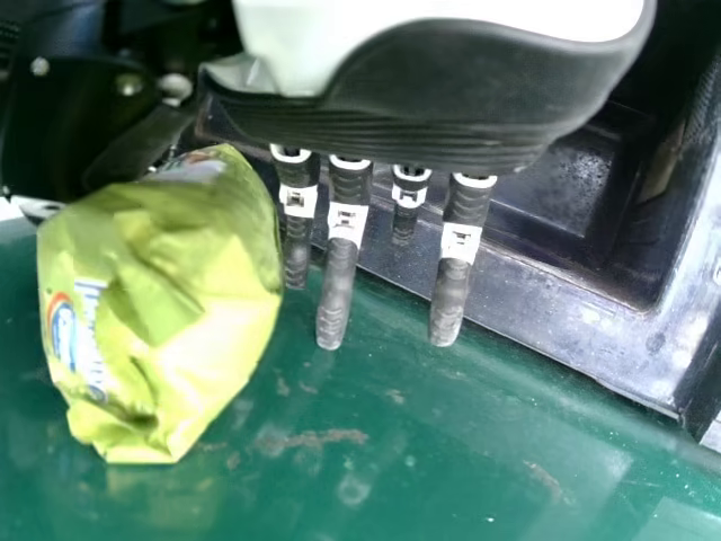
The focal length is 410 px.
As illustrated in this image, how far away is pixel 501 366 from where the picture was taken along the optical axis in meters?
0.18

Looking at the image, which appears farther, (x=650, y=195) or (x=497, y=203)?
(x=497, y=203)

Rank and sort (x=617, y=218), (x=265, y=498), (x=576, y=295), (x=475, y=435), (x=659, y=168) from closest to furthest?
(x=265, y=498) < (x=475, y=435) < (x=576, y=295) < (x=659, y=168) < (x=617, y=218)

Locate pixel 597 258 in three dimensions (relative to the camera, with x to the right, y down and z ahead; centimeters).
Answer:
(25.5, 1.7, 43.4)

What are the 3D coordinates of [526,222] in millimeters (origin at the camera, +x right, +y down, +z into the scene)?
(184, -27, 486)

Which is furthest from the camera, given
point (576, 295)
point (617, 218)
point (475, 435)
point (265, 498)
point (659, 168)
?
point (617, 218)

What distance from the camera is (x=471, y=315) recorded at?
0.20 metres

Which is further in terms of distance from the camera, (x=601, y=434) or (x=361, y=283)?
(x=361, y=283)

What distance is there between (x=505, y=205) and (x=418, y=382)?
39.8 centimetres

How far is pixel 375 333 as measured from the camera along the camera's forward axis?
0.17 meters

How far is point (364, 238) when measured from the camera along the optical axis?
0.23 meters

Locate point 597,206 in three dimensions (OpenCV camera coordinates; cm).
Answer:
(26.5, -4.5, 45.0)

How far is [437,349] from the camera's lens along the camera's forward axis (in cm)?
18.0

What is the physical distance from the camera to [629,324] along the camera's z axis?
0.551ft

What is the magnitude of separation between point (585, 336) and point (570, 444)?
64 mm

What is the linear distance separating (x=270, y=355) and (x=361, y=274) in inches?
4.44

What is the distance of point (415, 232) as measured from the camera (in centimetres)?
21.5

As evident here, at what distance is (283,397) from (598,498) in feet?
0.33

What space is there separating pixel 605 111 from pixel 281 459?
1.628 ft

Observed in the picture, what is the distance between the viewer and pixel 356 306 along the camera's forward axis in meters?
0.20

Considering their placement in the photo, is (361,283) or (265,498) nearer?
(265,498)

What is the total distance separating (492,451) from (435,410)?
2.3 cm

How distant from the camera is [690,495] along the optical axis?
10.6cm
